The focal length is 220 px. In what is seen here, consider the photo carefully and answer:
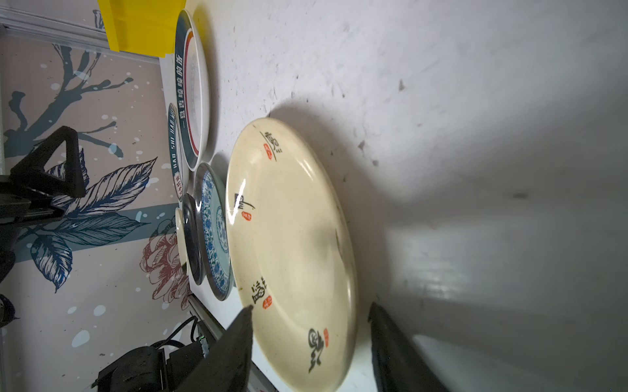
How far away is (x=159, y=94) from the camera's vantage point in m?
0.715

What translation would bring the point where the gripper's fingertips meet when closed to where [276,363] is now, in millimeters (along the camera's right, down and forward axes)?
(-22, 53, 49)

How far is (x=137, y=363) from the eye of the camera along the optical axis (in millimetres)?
342

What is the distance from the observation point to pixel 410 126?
0.244 ft

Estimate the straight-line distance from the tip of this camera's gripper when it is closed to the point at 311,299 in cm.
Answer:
3.4

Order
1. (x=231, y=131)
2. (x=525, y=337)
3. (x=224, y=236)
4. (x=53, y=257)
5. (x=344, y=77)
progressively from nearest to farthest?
(x=525, y=337) < (x=344, y=77) < (x=231, y=131) < (x=224, y=236) < (x=53, y=257)

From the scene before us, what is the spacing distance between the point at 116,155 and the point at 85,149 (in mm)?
65

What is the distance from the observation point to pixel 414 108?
0.073 metres

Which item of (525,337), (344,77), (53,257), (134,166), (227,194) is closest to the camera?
(525,337)

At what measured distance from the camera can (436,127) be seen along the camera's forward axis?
0.223ft

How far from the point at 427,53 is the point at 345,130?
0.039 m

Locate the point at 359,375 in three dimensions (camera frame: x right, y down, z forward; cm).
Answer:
(2.3, 8.4, 10.8)

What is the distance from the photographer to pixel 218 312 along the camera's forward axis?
358 mm

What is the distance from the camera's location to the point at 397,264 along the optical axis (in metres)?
0.085

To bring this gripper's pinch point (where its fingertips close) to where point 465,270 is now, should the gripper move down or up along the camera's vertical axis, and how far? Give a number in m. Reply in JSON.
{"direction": "up", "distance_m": 0.028}

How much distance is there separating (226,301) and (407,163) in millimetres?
316

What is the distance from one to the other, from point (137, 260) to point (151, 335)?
0.202 metres

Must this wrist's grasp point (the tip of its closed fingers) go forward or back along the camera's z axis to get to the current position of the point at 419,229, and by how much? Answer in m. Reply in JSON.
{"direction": "back", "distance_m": 0.017}

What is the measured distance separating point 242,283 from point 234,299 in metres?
0.104

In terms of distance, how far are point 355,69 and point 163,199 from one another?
0.762 m

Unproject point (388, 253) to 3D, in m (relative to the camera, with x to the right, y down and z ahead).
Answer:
(0.030, 0.023, 0.088)

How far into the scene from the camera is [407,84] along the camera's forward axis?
0.241 feet

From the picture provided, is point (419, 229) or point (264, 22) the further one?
point (264, 22)

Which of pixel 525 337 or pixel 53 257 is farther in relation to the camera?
pixel 53 257

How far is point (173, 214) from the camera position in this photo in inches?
27.05

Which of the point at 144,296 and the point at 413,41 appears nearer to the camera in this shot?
the point at 413,41

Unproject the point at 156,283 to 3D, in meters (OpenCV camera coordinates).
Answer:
(-0.455, 0.247, 0.640)
